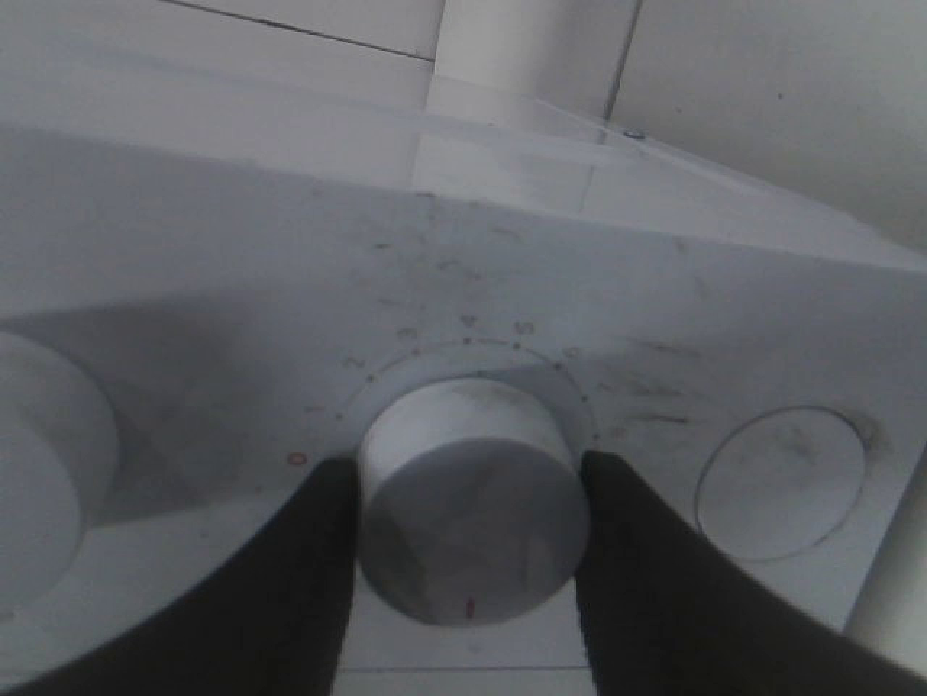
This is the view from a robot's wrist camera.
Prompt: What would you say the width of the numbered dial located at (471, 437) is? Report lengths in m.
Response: Probably around 0.033 metres.

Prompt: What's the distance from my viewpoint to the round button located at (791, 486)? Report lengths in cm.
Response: Close to 14.0 centimetres.

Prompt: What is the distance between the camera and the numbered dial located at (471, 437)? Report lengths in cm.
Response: Approximately 10.3 centimetres.

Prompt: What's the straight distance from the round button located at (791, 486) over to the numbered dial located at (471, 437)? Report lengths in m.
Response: Best guess: 0.074 metres.

